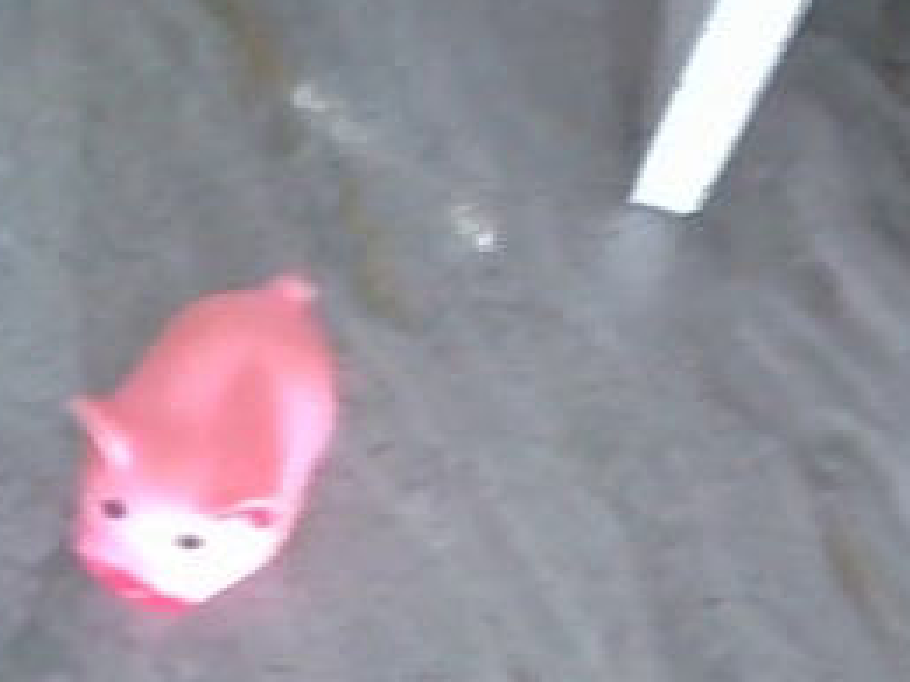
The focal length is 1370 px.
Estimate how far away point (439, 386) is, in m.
0.226
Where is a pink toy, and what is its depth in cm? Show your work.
Position in the image: (211, 438)
Opposite edges: (202, 301), (209, 598)
Span in the image = √((209 - 202)² + (598 - 301)²) = 297 px
Physical span ≈ 4.3 cm
Depth = focal length × physical span / span in the image = 1370 × 4.3 / 297 = 19.8 cm
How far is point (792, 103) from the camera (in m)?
0.267
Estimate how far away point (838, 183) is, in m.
0.261
